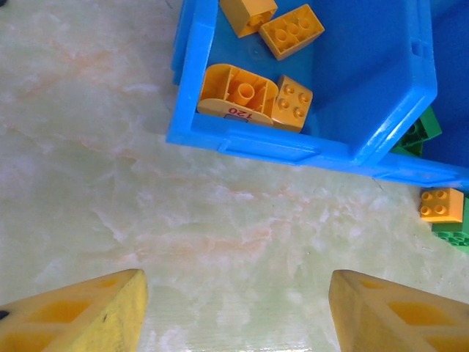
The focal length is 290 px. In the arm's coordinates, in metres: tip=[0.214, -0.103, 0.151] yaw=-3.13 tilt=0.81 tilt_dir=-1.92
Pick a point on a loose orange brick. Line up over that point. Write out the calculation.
Loose orange brick: pixel (441, 204)
Where the gripper would land: (175, 253)
Gap right in the image ~ 0.266 m
Gap up in the image ~ 0.050 m
Image right, in the arm's axes = (cos(yaw), sin(yaw)) = (cos(-3.13), sin(-3.13)) = (-1.000, -0.012)
Image up, in the arm's axes = (-sin(yaw), cos(yaw)) = (0.012, -1.000)
Move = gap right * image right + gap up * image up = 0.266 * (-1.000, -0.012) + 0.050 * (0.012, -1.000) = (-0.265, -0.053) m
Goal = tip + move = (0.214, -0.103) + (-0.265, -0.053) = (-0.051, -0.156) m
Distance to move = sqrt((-0.265)**2 + (-0.053)**2) = 0.270 m
Lined up already (within 0.02 m)? 0.270 >= 0.02, so no
